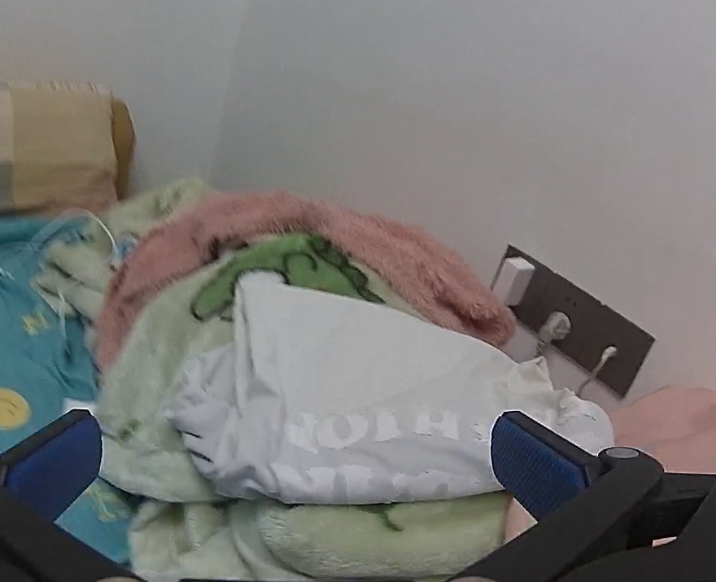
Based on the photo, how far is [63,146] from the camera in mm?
1125

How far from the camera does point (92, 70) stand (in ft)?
4.233

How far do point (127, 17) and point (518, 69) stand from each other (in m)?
0.968

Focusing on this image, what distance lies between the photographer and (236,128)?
1493 mm

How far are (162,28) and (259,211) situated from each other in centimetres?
90.2

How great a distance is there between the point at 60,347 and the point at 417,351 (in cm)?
51.3

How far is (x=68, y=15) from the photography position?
119.4 cm

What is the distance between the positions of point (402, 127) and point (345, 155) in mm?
165

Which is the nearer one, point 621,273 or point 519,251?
point 621,273

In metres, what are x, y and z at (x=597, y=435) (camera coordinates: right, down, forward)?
(0.182, 0.109, 0.426)

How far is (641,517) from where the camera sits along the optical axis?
84mm

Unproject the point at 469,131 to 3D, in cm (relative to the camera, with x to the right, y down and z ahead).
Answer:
(17.4, -24.3, 90.7)

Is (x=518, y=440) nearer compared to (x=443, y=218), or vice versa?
(x=518, y=440)

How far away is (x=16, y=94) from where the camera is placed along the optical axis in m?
1.081

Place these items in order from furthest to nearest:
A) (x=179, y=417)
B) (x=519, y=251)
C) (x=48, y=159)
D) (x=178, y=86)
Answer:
1. (x=178, y=86)
2. (x=48, y=159)
3. (x=519, y=251)
4. (x=179, y=417)

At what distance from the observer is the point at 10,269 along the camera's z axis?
2.886ft

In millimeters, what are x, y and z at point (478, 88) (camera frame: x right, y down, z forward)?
(189, -307, 885)

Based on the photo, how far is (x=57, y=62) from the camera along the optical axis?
1230 mm

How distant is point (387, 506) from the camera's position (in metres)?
0.419

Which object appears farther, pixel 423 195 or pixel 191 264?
pixel 423 195

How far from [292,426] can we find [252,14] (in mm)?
1260

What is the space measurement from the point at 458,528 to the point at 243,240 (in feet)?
1.405

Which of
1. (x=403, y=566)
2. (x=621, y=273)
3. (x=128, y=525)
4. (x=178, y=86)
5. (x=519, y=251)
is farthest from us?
(x=178, y=86)
